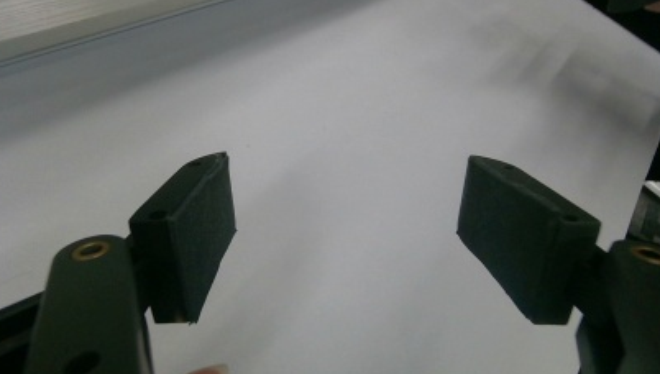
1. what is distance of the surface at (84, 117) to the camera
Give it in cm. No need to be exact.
Around 17 centimeters.
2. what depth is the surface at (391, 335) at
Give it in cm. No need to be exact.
Around 16 centimeters.
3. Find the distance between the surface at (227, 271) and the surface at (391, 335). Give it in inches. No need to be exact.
Around 3 inches.
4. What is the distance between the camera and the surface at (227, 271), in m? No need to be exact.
Around 0.16 meters.
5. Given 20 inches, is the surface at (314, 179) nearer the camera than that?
Yes.
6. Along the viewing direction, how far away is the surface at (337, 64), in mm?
Around 248 millimeters.
